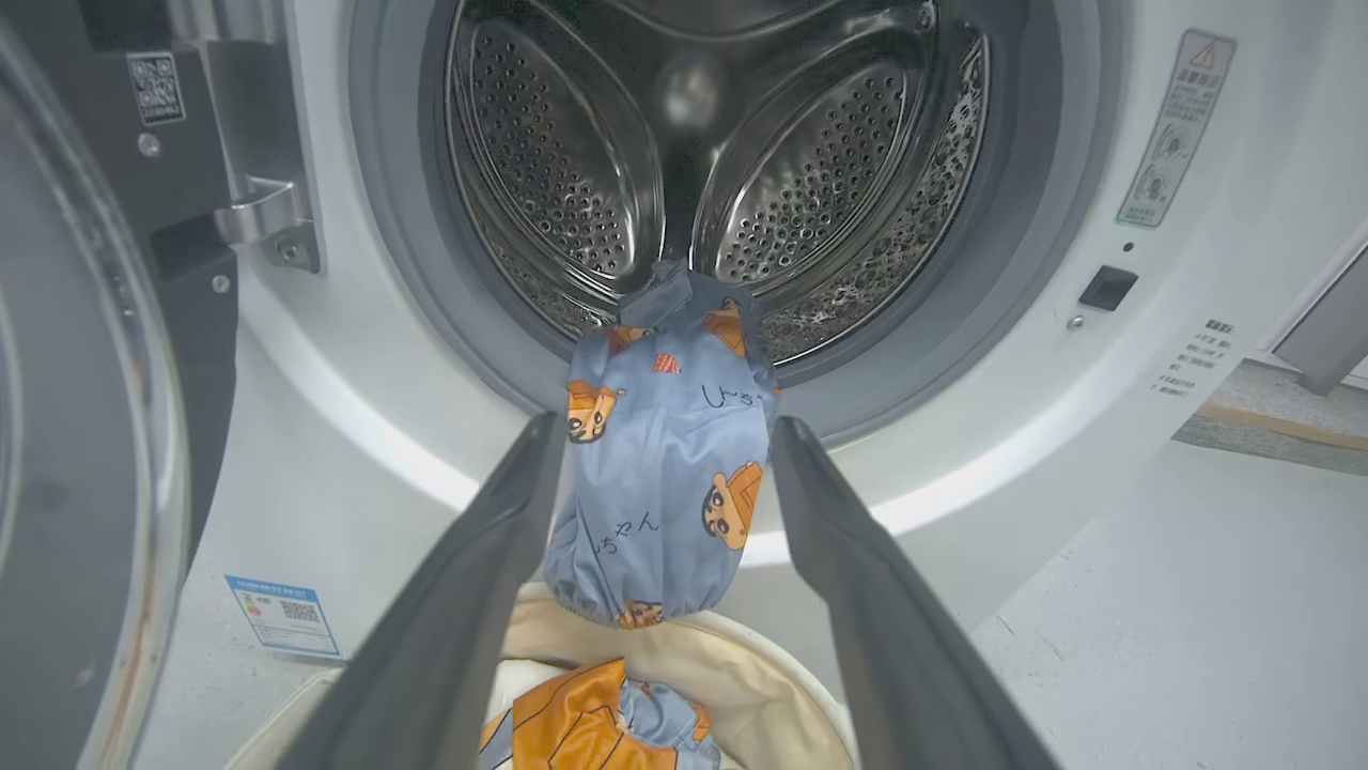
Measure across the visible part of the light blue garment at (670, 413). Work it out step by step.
Actual span ≈ 26.7 cm
Edges: (642, 626), (689, 272)
Span in the image = sqrt((689 - 642)^2 + (626 - 272)^2) = 357 px
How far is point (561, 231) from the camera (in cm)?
62.3
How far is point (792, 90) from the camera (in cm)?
52.3
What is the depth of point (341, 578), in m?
0.375
